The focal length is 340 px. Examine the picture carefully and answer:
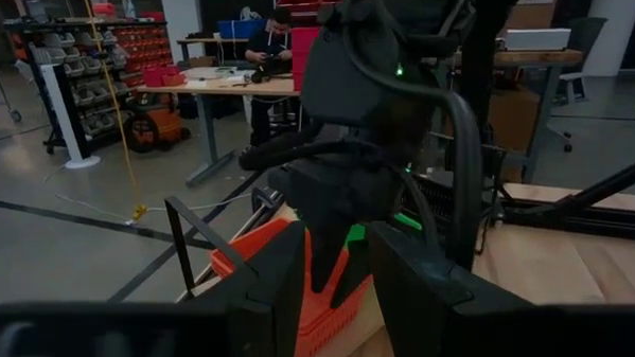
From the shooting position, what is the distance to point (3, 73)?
4.866 m

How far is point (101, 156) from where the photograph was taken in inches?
136.82

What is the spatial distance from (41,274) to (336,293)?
2.241m

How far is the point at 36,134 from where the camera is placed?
13.914 ft

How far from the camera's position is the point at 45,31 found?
3356mm

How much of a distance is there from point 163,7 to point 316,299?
5.856m

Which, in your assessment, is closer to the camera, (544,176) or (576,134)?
(544,176)

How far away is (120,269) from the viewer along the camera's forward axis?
6.178 feet

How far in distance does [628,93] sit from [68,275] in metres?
6.907

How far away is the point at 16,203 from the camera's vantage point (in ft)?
8.548

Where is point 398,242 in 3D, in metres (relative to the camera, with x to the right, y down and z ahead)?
(0.021, 0.017, 0.090)

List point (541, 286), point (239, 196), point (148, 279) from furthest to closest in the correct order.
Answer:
1. point (239, 196)
2. point (148, 279)
3. point (541, 286)

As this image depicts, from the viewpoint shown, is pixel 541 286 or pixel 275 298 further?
pixel 541 286

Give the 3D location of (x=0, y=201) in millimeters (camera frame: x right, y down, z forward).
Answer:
(-2512, 185, 2649)

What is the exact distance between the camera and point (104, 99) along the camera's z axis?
3.690m

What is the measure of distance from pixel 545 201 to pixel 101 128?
4118 millimetres

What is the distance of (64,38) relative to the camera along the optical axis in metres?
3.446

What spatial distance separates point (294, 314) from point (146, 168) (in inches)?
136.40

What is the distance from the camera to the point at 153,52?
444.9 centimetres

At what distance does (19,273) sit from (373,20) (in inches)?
97.33

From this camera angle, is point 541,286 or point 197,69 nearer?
point 541,286

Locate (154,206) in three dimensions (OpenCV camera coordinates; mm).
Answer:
(-1217, 206, 2530)

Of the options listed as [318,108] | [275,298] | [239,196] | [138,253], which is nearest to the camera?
[275,298]
